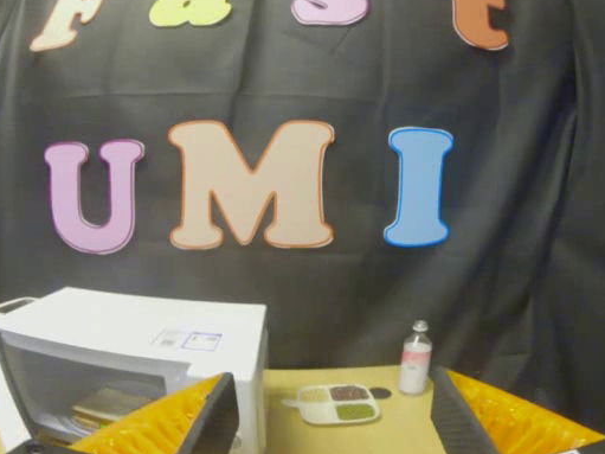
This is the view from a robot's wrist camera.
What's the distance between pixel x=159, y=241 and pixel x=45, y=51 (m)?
About 0.756 metres.
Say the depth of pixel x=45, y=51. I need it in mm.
About 798 millimetres.
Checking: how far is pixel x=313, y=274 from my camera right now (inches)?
About 34.5 inches.
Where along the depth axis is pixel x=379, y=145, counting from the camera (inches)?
About 33.5 inches.
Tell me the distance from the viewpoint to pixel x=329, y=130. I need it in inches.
About 33.1 inches.
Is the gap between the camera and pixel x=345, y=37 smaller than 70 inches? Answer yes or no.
Yes.
